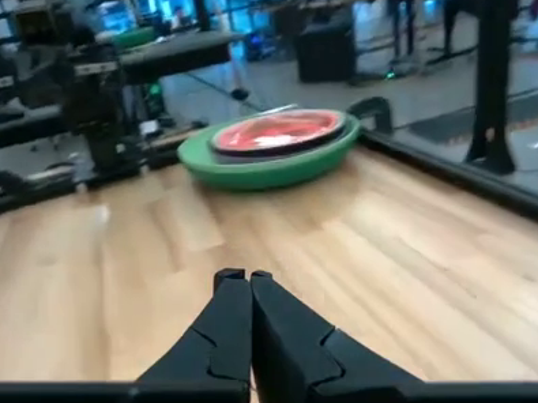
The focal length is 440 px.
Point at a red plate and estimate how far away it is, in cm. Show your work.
Location: (286, 130)
Edge pixels: (212, 143), (342, 120)
Size in pixels = sqrt((342 - 212)**2 + (143 - 120)**2) = 132 px
True size ~ 17.7 cm
Distance = focal length * true size / size in pixels = 440 * 17.7 / 132 = 59.0 cm
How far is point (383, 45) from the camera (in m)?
4.963
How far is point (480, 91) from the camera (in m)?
2.176
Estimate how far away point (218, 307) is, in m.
0.085
